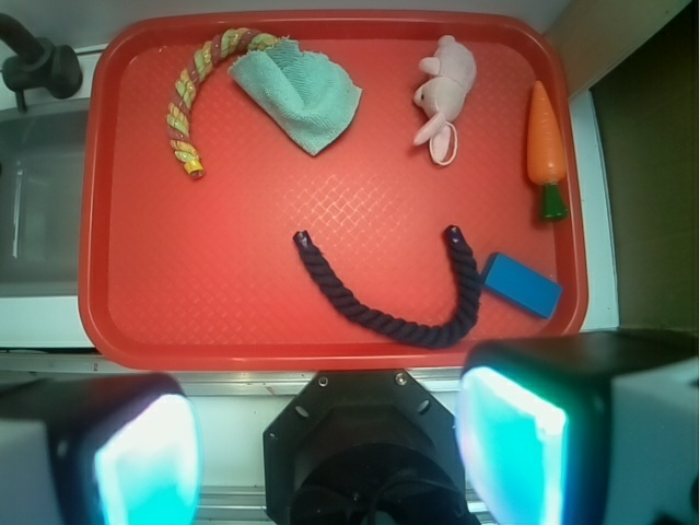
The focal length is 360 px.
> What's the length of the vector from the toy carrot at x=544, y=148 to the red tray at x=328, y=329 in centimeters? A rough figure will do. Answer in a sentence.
The 3D distance between the toy carrot at x=544, y=148 and the red tray at x=328, y=329 comes to 23 centimeters.
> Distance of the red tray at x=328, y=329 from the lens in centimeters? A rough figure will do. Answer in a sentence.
The red tray at x=328, y=329 lies at roughly 29 centimeters from the camera.
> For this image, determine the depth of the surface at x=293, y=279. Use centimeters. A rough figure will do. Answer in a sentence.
From where the picture was taken, the surface at x=293, y=279 is about 29 centimeters away.
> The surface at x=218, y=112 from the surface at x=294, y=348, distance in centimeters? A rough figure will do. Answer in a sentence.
From the surface at x=218, y=112 to the surface at x=294, y=348 it is 21 centimeters.
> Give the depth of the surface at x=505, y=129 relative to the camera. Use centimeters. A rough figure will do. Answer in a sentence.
The camera's distance to the surface at x=505, y=129 comes out to 31 centimeters.
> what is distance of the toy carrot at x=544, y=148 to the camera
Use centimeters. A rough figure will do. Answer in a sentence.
Looking through the camera, the toy carrot at x=544, y=148 is about 29 centimeters away.
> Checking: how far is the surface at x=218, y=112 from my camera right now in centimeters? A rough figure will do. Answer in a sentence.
Looking through the camera, the surface at x=218, y=112 is about 30 centimeters away.
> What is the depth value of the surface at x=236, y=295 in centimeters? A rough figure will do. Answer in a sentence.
Measured from the camera, the surface at x=236, y=295 is 29 centimeters away.
